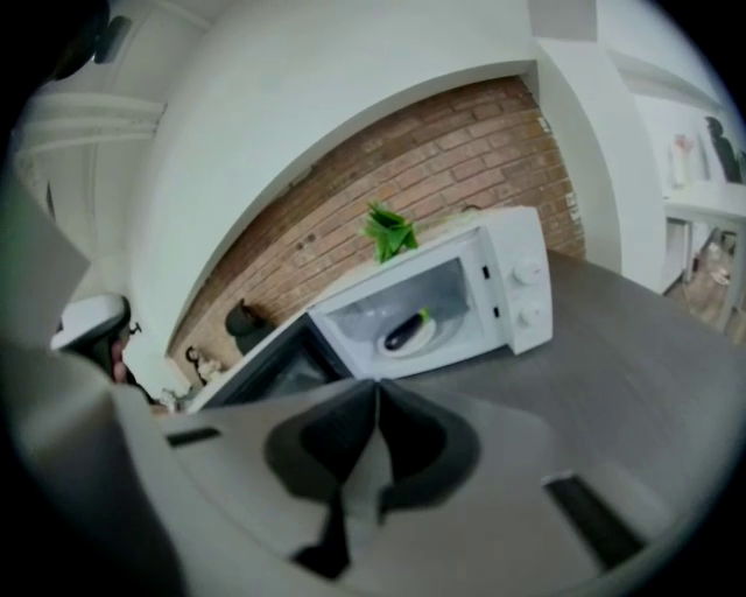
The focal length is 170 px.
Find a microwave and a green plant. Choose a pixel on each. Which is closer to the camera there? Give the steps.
Microwave: at (523, 292), depth ~ 21.6 cm
Green plant: at (389, 232), depth ~ 31.1 cm
Depths: 21.6 < 31.1
Closer: microwave
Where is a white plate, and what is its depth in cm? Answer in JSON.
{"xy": [416, 342], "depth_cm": 39.4}
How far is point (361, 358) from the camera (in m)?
0.403
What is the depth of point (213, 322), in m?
1.089
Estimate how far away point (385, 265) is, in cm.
29.7
